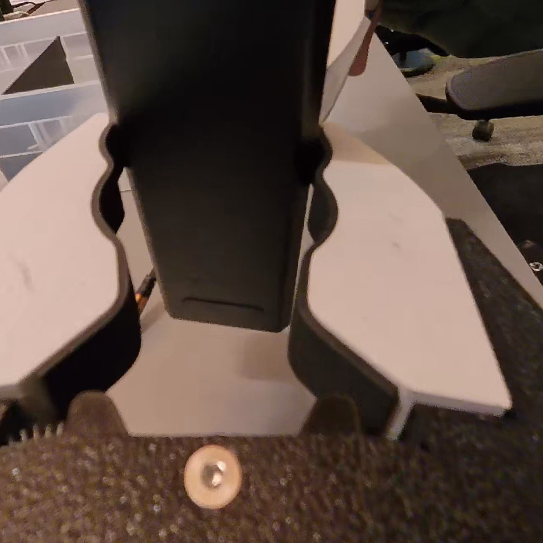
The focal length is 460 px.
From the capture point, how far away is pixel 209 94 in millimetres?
92

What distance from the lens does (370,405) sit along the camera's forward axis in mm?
74

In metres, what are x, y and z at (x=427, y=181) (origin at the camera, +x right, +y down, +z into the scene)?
(0.106, -0.066, 0.329)

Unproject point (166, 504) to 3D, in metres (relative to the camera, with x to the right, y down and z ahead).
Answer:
(-0.011, 0.022, 0.053)

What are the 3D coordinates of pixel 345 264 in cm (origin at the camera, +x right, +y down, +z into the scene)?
(1.2, -0.2, 8.4)

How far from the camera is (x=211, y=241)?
5.23 inches

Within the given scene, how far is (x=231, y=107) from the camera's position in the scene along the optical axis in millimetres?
94

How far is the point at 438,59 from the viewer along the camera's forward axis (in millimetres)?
1981

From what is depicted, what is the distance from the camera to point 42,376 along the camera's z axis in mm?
64

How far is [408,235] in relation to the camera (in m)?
0.090

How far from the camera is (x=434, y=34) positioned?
0.299 meters

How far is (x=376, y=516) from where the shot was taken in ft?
0.180
